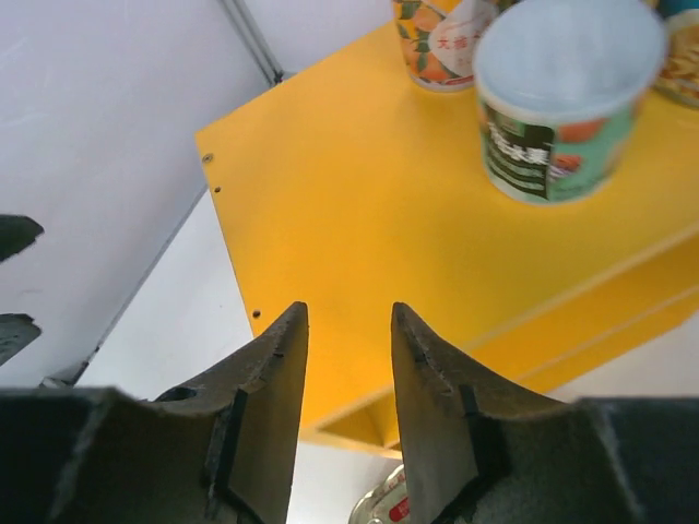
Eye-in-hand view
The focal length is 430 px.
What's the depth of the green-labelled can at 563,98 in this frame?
Estimated at 15.5 centimetres.
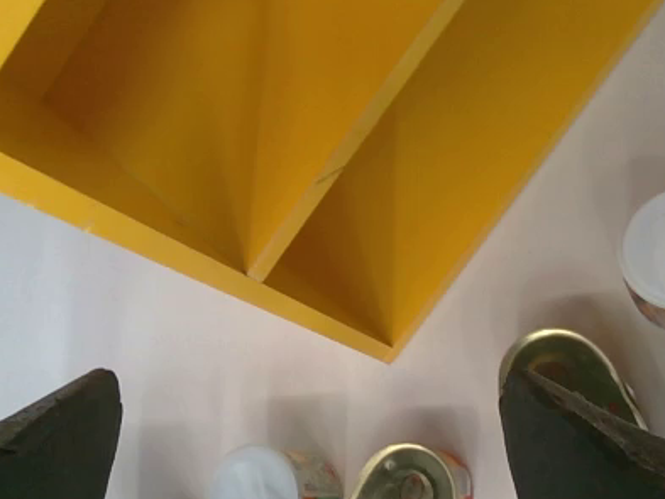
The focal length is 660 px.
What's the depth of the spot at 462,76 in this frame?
Estimated at 50.3 centimetres.
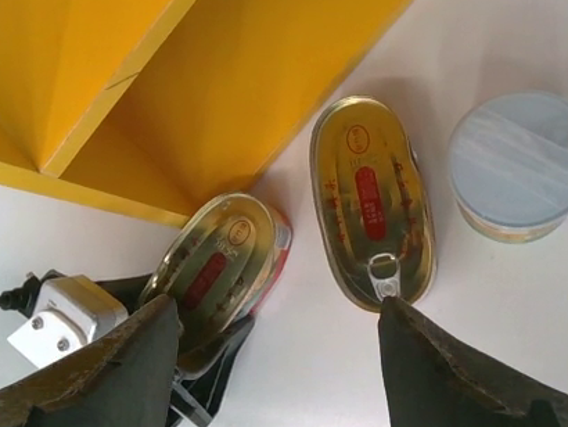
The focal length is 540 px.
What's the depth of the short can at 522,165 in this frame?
Estimated at 28.4 centimetres.
